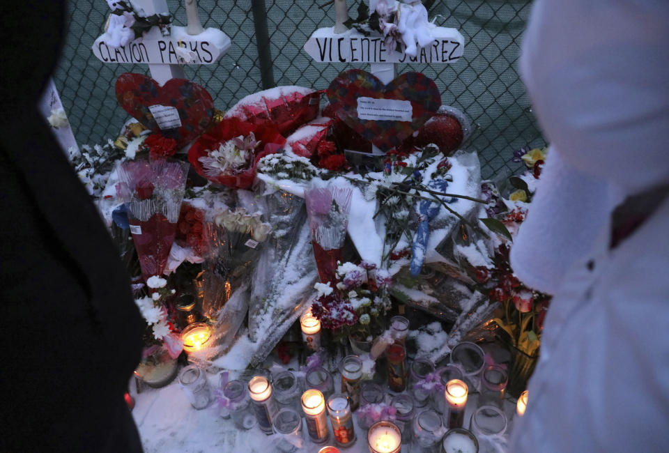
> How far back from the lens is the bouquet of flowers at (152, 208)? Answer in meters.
Maybe 1.870 meters.
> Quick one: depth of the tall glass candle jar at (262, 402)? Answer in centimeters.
Close to 175.0 centimeters.
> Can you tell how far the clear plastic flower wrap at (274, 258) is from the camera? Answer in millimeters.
About 1923 millimeters from the camera.
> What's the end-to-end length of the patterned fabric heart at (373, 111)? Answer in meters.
0.353 meters.
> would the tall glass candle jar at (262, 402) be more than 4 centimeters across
Yes.
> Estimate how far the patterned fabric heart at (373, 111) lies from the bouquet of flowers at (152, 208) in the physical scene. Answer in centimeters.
Straight line: 76.5 centimeters.
